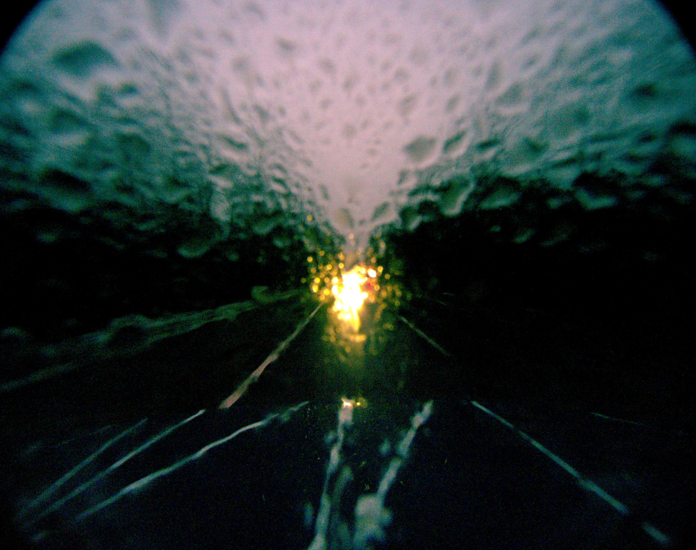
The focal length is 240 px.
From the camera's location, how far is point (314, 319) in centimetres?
956

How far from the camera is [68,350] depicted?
21.0 ft

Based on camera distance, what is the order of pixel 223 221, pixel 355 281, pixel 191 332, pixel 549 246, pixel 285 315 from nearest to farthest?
pixel 191 332, pixel 285 315, pixel 549 246, pixel 223 221, pixel 355 281

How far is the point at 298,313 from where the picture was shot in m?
11.6

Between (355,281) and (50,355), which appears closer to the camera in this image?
(50,355)

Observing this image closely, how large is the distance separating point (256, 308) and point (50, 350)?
8423mm

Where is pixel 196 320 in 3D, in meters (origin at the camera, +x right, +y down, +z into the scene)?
(-6.66, 1.87, 10.64)

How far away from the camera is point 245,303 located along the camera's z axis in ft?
55.9

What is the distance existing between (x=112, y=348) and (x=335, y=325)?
238 inches

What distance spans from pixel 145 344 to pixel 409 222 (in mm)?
60252

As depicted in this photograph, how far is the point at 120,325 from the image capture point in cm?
913

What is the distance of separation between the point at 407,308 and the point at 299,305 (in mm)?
6913

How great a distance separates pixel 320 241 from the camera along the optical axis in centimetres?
5805

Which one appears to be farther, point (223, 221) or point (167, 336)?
point (223, 221)

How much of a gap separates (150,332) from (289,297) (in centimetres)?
1326

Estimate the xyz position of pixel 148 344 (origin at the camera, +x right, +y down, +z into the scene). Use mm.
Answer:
(-5628, 1878, 6842)

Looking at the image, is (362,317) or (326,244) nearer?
(362,317)

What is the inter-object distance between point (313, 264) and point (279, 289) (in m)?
29.0

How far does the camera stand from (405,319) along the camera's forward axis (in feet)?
30.0

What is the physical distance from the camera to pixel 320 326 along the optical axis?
8.10 m

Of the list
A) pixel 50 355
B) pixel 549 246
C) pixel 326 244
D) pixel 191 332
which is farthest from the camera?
pixel 326 244

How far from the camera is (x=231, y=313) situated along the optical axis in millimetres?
12639

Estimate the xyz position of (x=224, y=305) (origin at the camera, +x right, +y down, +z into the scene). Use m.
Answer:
(-8.35, 1.83, 16.33)
